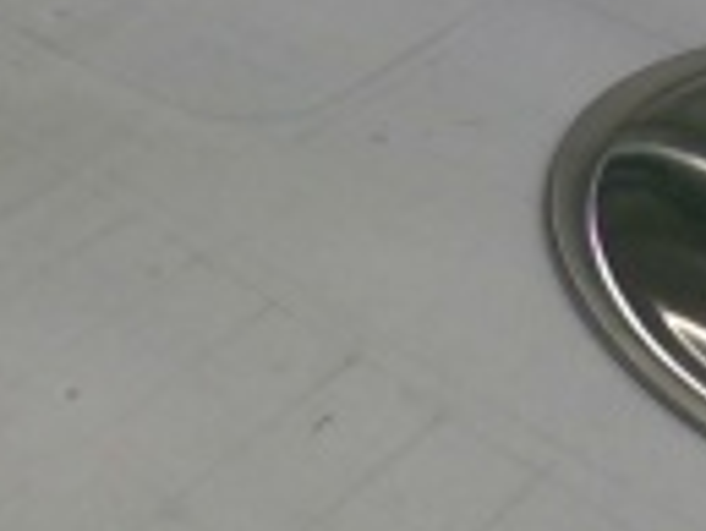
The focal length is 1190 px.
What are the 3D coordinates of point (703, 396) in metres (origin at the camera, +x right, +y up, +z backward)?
(0.057, -0.023, -0.217)

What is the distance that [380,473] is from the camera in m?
0.199

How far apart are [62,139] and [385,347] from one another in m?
0.090

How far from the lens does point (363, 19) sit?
1.007 feet

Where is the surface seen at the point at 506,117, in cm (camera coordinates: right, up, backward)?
(3.1, 3.1, -27.9)

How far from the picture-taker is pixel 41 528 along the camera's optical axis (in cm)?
18.1

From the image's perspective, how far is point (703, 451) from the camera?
0.211 metres

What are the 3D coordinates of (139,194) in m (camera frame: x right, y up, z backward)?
(-0.044, 0.015, -0.248)

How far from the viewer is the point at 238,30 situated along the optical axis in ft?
0.982

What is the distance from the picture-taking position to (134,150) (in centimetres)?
25.9

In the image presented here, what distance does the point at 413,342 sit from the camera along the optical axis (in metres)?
0.223

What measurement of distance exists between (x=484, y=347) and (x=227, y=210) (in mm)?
59

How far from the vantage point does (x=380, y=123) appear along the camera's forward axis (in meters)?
0.274

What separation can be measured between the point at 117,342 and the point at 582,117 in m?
0.116

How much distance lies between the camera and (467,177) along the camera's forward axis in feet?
0.856
